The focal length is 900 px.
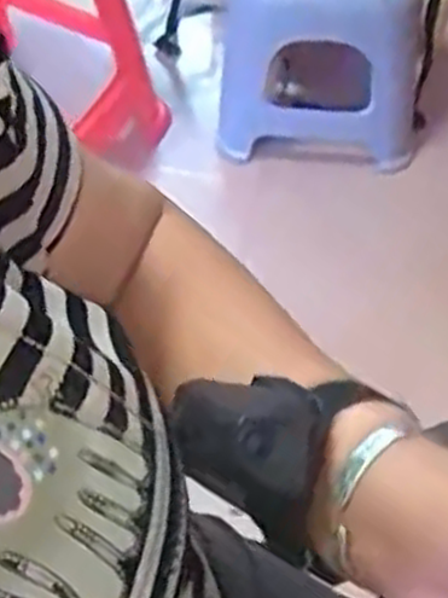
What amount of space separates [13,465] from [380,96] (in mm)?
1132

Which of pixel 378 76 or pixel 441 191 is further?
pixel 441 191

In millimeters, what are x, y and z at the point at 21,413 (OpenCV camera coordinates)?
(-54, 31, 245)

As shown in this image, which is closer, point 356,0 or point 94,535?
point 94,535

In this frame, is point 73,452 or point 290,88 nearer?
point 73,452

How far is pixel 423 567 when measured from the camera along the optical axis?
0.872ft

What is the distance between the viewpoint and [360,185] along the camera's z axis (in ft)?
6.300

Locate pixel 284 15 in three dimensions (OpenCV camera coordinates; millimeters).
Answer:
(83, -384, 1240)

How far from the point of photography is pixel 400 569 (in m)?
0.274

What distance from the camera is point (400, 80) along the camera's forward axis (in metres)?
1.279

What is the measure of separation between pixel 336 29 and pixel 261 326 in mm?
915

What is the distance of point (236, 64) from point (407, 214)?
643mm

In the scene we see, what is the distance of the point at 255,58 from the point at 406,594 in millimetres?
1126

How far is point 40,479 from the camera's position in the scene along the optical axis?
0.246 m

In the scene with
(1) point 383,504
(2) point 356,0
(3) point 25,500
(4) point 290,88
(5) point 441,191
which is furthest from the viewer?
(5) point 441,191

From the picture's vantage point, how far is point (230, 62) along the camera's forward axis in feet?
4.475

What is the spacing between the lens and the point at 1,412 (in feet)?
0.791

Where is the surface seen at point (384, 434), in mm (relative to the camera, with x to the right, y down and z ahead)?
(53, 45, 292)

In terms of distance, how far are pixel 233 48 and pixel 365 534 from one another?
3.806 ft

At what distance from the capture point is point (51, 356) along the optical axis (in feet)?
0.823

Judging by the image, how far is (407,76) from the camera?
129.0 cm

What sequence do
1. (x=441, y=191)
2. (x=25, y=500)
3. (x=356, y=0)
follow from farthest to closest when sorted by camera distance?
1. (x=441, y=191)
2. (x=356, y=0)
3. (x=25, y=500)

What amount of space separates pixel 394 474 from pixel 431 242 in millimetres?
1617
